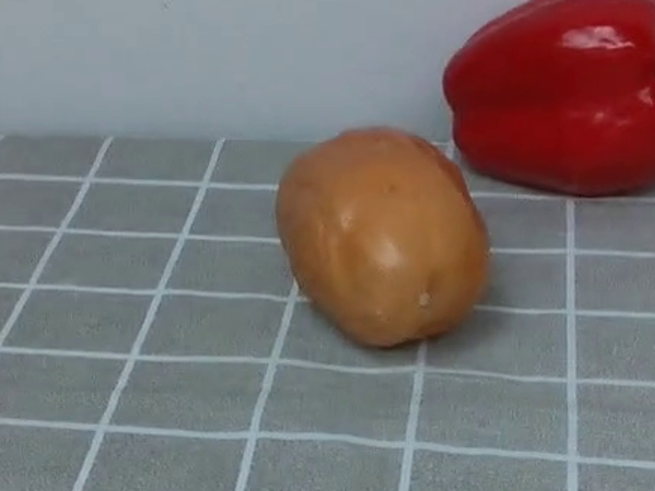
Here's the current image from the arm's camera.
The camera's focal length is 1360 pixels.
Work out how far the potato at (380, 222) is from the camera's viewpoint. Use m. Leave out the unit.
0.384
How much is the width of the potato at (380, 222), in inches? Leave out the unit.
2.2
